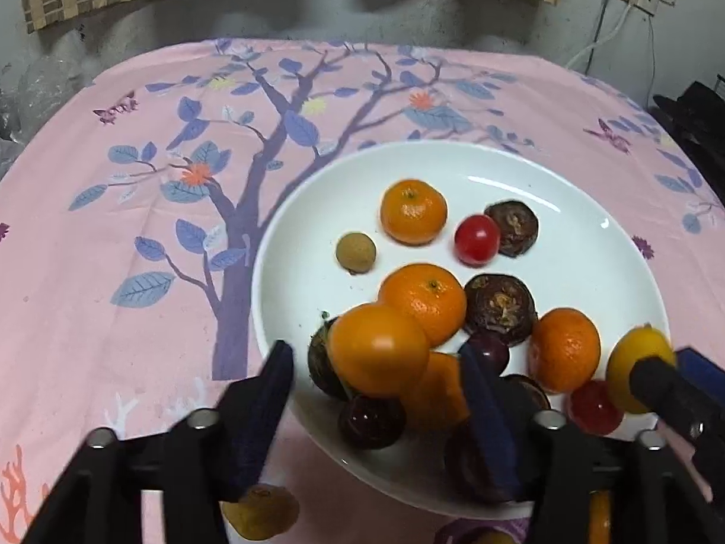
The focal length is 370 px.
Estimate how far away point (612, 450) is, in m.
0.066
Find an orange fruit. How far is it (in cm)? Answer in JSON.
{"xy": [379, 357], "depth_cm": 13.2}
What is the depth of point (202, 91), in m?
0.344
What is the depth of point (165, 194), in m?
0.253
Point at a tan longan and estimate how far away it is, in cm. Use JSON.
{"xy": [356, 253], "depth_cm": 21.0}
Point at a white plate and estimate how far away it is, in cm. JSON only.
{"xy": [611, 248], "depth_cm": 23.0}
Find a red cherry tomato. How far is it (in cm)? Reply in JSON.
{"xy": [476, 238], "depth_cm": 21.6}
